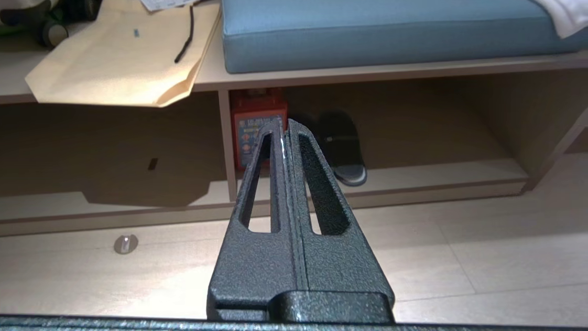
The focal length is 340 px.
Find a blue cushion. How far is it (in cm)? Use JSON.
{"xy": [407, 15], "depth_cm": 62.3}
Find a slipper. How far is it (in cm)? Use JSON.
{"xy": [339, 138], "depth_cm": 97.9}
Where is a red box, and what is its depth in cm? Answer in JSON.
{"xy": [258, 104], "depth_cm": 84.2}
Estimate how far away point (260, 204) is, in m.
0.870
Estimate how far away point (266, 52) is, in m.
0.627
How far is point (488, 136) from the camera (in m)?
1.007
